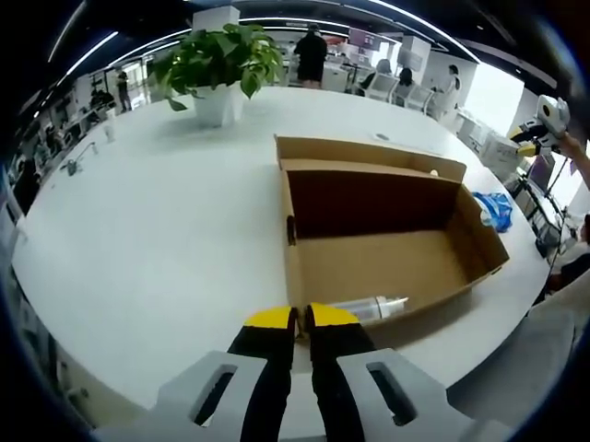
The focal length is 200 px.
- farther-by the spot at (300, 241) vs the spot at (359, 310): 0.080 m
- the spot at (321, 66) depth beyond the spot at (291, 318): 1.972 m
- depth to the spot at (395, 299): 0.178 m
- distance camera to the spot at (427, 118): 0.899 m
